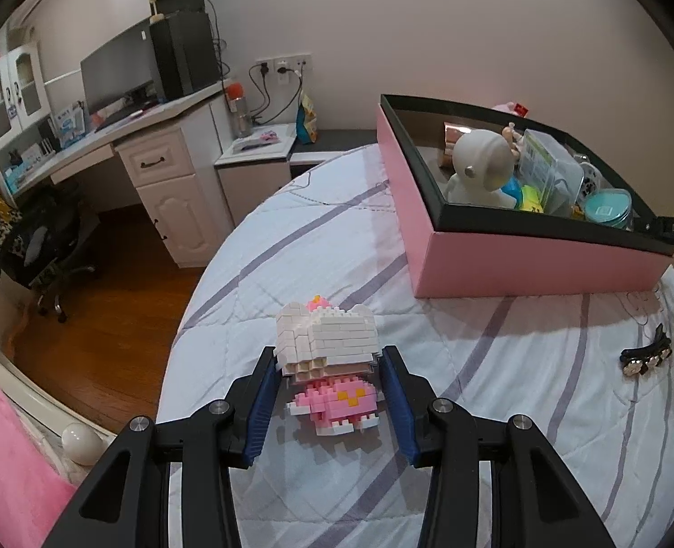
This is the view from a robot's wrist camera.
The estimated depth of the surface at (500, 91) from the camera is 37.5 inches.
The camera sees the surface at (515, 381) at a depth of 4.2 inches.
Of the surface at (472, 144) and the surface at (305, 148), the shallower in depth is the surface at (472, 144).
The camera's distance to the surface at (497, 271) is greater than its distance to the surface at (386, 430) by 1.3 inches.
